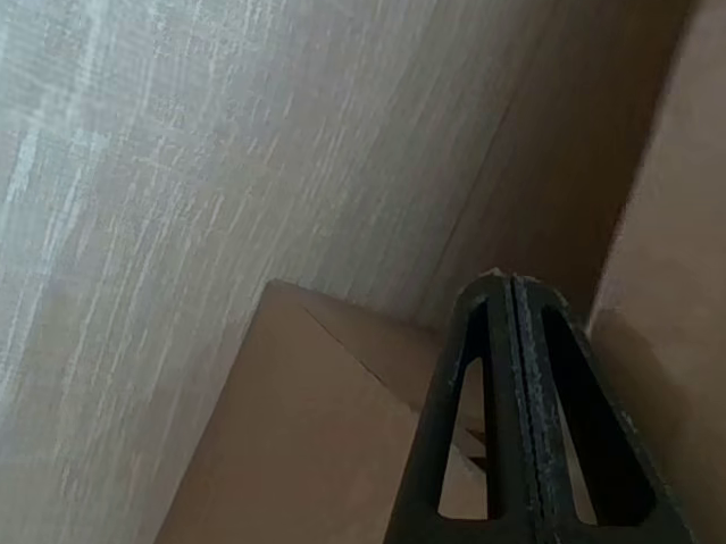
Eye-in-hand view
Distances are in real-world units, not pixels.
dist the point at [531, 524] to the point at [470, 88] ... 18.1 cm
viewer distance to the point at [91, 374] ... 20.8 cm
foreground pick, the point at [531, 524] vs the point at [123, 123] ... The point at [531, 524]
